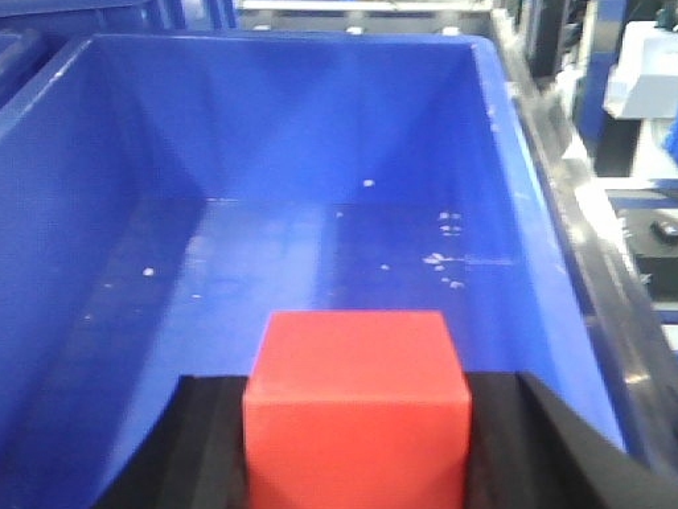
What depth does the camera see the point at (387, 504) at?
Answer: 10.3 cm
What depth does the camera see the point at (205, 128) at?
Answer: 61.3 cm
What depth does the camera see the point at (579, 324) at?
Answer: 29.3 cm
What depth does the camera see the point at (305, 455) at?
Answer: 10.0 cm
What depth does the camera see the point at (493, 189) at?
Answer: 43.1 cm
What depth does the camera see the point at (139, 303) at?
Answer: 54.5 cm
